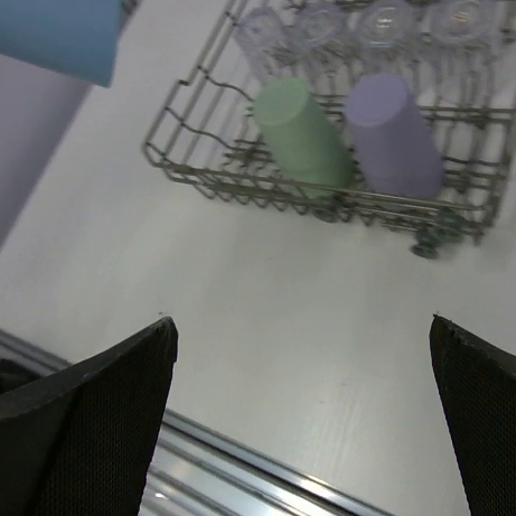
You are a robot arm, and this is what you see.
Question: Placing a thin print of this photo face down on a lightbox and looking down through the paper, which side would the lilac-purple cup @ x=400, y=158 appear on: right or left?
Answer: Left

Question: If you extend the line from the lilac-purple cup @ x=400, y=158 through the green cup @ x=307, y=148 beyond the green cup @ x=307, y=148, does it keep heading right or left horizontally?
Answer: Left

